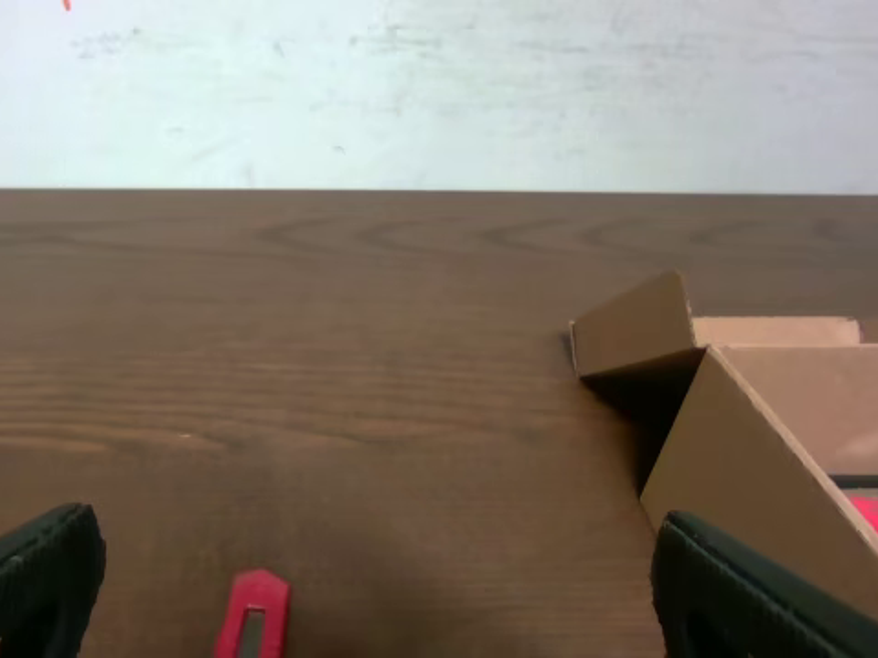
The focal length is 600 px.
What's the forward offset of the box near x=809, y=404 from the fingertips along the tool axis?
~15.5 centimetres
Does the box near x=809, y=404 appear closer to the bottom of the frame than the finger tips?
no
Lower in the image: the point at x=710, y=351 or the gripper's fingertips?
the gripper's fingertips
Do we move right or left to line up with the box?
right
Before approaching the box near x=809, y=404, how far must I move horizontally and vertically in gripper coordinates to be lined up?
19.8 centimetres right, 7.6 centimetres down
